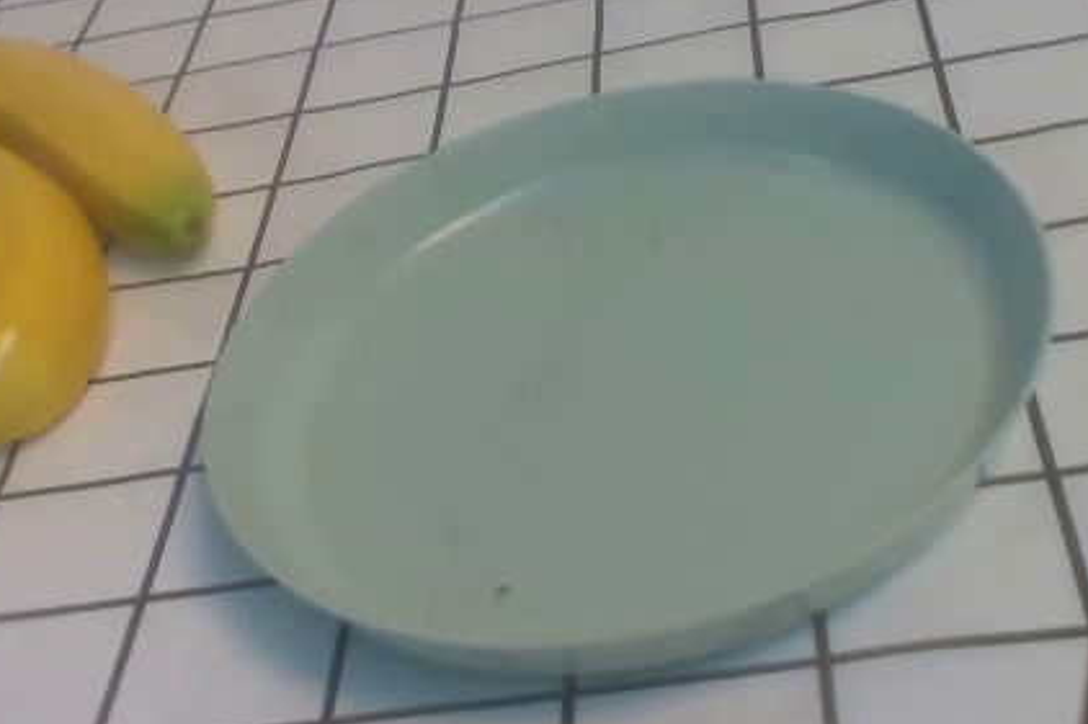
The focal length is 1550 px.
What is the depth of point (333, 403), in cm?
35.7
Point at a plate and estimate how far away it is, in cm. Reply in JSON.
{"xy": [643, 372], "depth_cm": 34.3}
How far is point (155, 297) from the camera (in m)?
0.412
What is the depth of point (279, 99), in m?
0.481
